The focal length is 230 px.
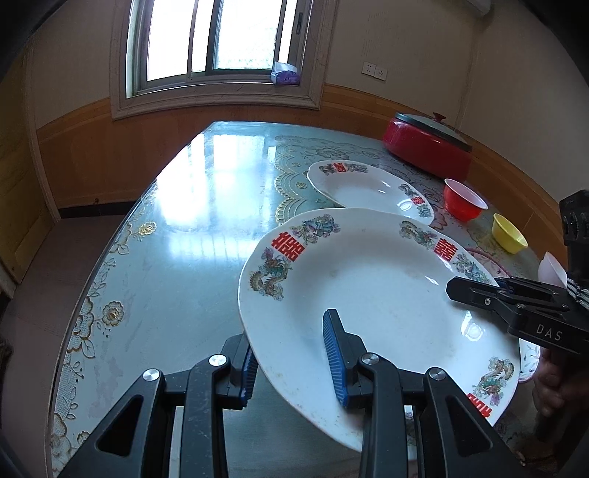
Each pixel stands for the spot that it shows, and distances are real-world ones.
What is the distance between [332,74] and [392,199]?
3.979 feet

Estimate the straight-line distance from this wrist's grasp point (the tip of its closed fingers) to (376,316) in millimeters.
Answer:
60

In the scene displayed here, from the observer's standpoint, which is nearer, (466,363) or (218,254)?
(466,363)

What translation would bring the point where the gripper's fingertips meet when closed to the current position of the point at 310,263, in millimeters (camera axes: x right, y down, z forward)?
(12, -30, 31)

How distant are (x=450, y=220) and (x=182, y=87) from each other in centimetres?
152.8

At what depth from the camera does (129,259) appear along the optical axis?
0.205 meters

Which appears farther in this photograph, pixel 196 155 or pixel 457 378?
pixel 196 155

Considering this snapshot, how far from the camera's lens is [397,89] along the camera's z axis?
108.2cm

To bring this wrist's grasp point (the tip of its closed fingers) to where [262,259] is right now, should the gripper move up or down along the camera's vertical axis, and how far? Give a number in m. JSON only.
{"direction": "up", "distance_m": 0.033}

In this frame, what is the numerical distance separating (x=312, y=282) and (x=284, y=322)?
1.95 inches

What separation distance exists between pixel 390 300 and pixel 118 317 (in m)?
0.234

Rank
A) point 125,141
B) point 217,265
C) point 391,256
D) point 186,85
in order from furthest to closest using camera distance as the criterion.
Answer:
point 125,141, point 186,85, point 217,265, point 391,256

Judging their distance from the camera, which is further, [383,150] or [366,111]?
[366,111]

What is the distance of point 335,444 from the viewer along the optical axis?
0.115m

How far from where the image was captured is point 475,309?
137 mm

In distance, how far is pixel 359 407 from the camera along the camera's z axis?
6.6 cm

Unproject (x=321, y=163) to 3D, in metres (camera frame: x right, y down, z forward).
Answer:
(0.047, -0.154, 0.353)

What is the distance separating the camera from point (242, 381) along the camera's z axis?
72 mm

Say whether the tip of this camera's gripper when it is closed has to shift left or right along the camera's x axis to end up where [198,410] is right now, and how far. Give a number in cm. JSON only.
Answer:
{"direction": "left", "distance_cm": 2.8}

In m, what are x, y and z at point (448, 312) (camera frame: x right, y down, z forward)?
(0.125, 0.045, 0.148)

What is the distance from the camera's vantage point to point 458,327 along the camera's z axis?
13.4cm

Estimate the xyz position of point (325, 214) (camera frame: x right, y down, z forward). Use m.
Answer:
(0.027, -0.035, 0.188)

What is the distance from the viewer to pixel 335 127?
50.16 inches

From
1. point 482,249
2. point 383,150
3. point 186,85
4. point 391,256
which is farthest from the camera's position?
point 186,85

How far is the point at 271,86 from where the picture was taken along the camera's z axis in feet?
3.507

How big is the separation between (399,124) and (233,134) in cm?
50.6

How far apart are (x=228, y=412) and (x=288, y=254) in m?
0.120
